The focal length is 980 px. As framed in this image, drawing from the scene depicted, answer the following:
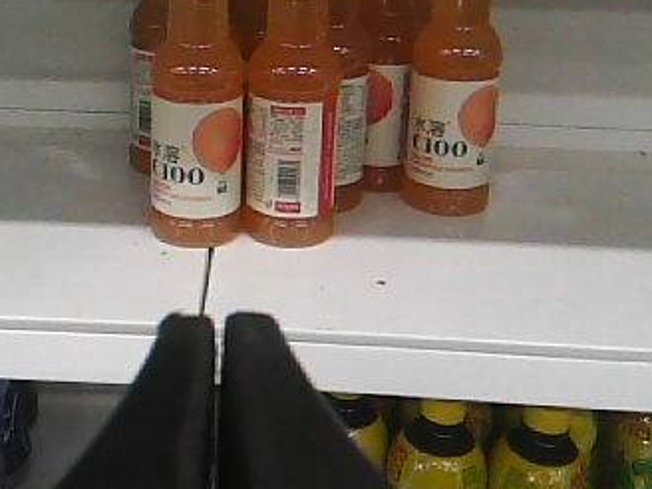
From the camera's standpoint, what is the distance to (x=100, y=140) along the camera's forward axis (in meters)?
0.84

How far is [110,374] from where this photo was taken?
57.2cm

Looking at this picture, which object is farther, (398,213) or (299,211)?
(398,213)

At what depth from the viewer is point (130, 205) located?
0.72m

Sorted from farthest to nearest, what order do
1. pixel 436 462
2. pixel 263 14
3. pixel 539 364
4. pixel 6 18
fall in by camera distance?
pixel 6 18 > pixel 436 462 > pixel 263 14 > pixel 539 364

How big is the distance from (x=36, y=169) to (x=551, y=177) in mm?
416

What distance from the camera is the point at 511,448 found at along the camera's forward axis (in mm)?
703

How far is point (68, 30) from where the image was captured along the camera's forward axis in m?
0.83

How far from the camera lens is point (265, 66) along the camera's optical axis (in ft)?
2.07

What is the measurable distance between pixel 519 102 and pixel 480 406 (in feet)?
0.97

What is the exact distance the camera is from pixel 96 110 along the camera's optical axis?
85.7 centimetres

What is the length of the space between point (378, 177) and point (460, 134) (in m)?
0.08

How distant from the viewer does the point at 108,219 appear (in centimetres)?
69.5

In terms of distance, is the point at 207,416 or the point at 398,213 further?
the point at 398,213

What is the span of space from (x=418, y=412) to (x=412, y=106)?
0.22 metres

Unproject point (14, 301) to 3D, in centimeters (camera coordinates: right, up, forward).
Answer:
(-18.8, -3.5, 58.5)

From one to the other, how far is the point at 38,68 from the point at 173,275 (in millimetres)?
316

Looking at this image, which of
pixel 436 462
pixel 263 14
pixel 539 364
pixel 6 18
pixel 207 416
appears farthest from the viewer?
pixel 6 18

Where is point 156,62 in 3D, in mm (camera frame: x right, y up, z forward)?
(-111, 119, 631)

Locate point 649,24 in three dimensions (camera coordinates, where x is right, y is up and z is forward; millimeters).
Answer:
(271, 187, 855)

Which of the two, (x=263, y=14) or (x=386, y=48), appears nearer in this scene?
(x=263, y=14)

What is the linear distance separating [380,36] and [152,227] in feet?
0.72

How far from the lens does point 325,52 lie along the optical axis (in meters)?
0.63
